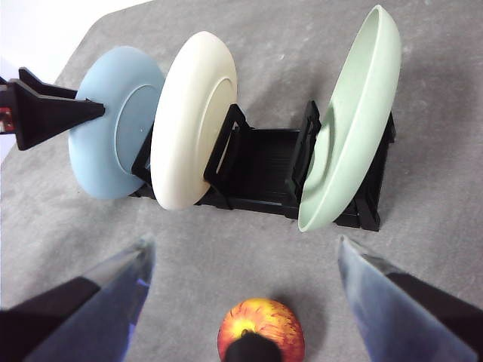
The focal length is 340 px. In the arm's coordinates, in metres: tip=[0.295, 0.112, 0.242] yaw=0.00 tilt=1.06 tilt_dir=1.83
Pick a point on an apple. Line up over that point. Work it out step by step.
Apple: pixel (260, 329)
Going straight down, the gripper lands at: (348, 349)
Offset right in the image ≈ -0.059 m
Offset up in the image ≈ 0.008 m
Image right, in the arm's axes = (cos(yaw), sin(yaw)) = (cos(0.00), sin(0.00)) = (1.000, 0.000)
Image up, in the arm's axes = (-sin(yaw), cos(yaw)) = (0.000, 1.000)
Move = offset right × image right + offset up × image up = -0.059 × (1.000, 0.000) + 0.008 × (0.000, 1.000) = (-0.059, 0.008) m
Target = tip + move = (0.295, 0.112) + (-0.059, 0.008) = (0.236, 0.120) m
Length of the move = √((-0.059)² + 0.008²) = 0.060 m
Lined up to begin with (within 0.02 m)? 0.060 ≥ 0.02, so no
